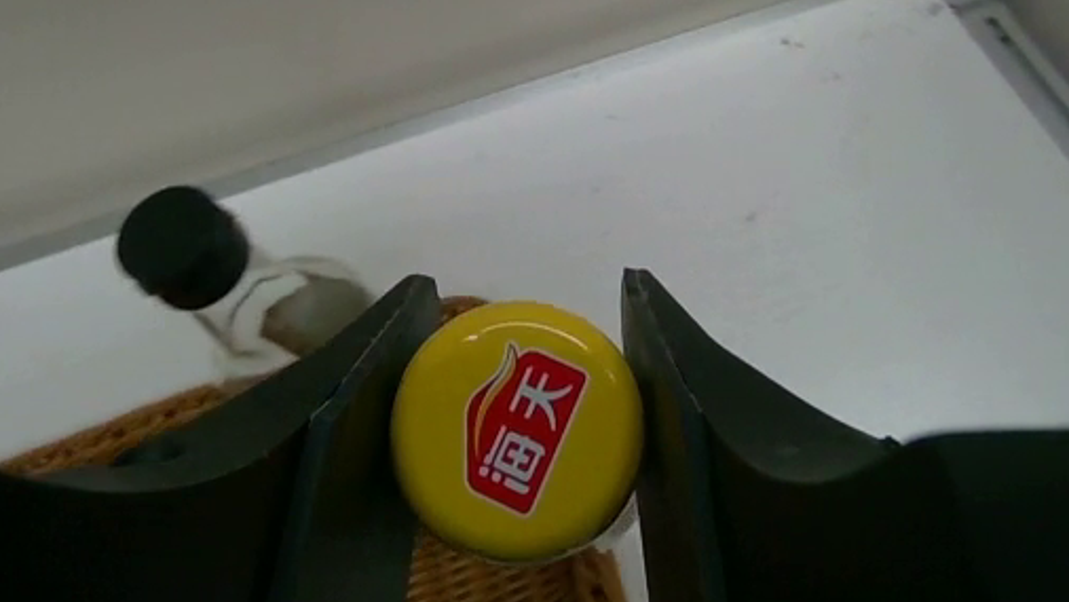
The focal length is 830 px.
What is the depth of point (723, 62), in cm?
56.3
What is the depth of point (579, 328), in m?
0.110
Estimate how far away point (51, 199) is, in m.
0.572
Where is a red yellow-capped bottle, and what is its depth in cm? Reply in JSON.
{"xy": [518, 408], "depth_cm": 10.4}
